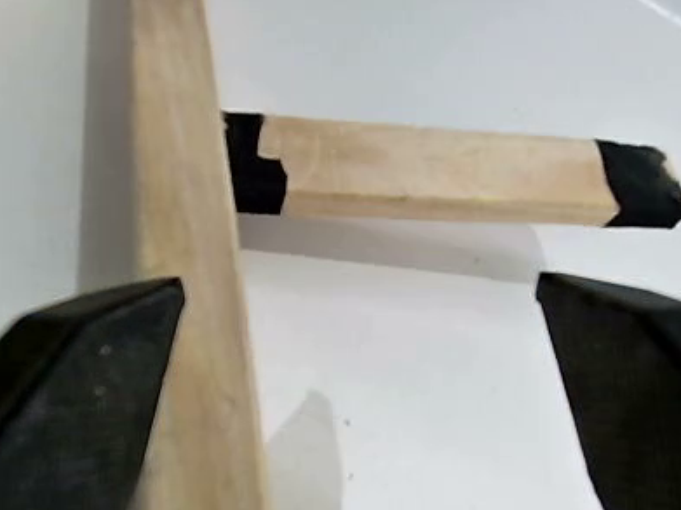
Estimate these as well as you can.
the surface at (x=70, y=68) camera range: 15.7 centimeters
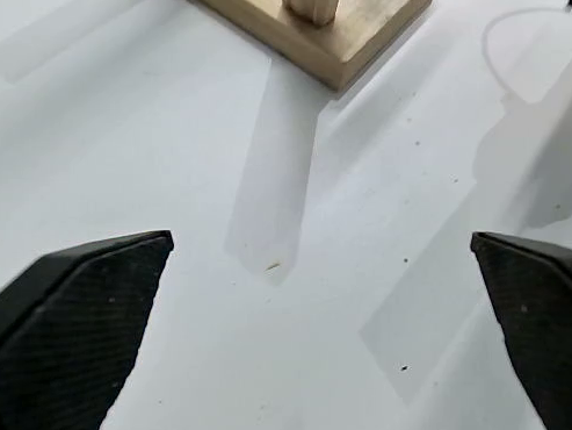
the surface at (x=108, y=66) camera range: 26.0 centimeters
